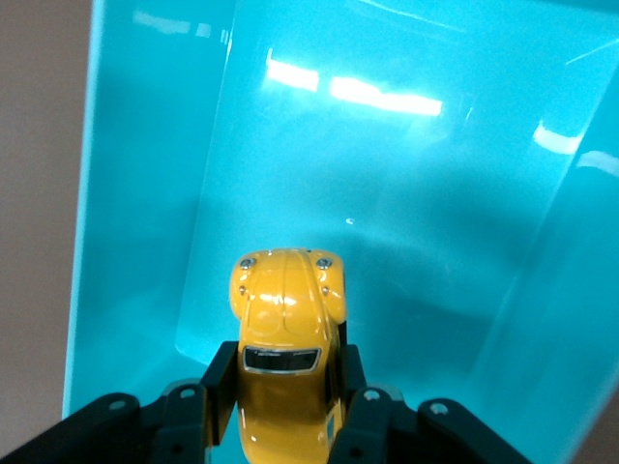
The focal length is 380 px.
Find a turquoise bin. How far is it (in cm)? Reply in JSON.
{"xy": [430, 140], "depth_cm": 23.3}
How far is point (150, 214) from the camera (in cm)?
23.4
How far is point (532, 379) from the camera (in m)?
0.198
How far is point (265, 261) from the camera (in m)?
0.156
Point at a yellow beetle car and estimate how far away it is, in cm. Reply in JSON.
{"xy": [286, 290], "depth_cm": 14.4}
